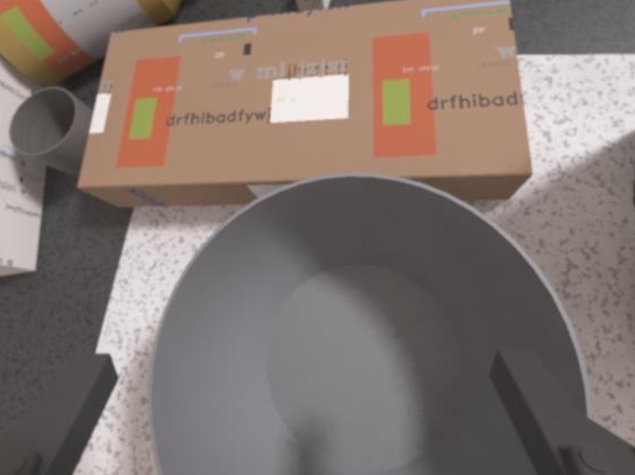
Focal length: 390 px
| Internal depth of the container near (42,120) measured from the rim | 4cm |
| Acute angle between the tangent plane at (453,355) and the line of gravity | 89 deg |
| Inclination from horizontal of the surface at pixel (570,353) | 89 deg |
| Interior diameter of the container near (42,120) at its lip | 4cm |
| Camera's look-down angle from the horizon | 74 deg |
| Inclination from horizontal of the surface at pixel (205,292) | 82 deg |
